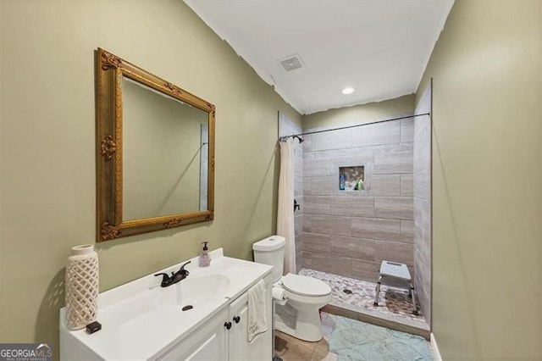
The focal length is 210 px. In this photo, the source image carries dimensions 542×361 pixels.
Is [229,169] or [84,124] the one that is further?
[229,169]

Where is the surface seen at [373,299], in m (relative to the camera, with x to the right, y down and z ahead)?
(1.21, 1.41, 2.48)

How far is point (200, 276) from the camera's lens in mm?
1295

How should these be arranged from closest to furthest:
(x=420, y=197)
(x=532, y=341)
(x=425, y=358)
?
(x=532, y=341) < (x=425, y=358) < (x=420, y=197)

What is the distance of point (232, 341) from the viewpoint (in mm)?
1063

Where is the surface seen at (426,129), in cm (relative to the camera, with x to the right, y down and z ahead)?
(153, -50, 206)

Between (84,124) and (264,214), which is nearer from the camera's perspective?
(84,124)

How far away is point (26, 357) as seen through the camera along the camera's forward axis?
77cm

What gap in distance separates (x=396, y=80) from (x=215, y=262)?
2736 millimetres

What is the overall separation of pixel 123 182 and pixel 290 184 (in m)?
1.79

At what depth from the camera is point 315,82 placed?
2.51 metres

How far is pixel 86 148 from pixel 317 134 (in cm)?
293

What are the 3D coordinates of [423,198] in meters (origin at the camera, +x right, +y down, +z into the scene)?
(1.58, 0.19, 2.18)

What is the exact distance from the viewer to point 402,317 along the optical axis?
6.92 feet

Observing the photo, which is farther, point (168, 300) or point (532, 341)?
point (168, 300)

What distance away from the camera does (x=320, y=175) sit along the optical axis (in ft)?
10.8

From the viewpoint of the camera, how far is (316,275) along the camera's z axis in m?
3.13

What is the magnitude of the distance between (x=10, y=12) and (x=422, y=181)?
9.79 feet

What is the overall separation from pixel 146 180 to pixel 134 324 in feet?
2.25

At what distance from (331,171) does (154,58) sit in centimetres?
262

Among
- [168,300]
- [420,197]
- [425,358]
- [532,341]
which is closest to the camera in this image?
[532,341]

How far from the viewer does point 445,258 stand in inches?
58.7

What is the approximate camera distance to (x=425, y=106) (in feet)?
6.98
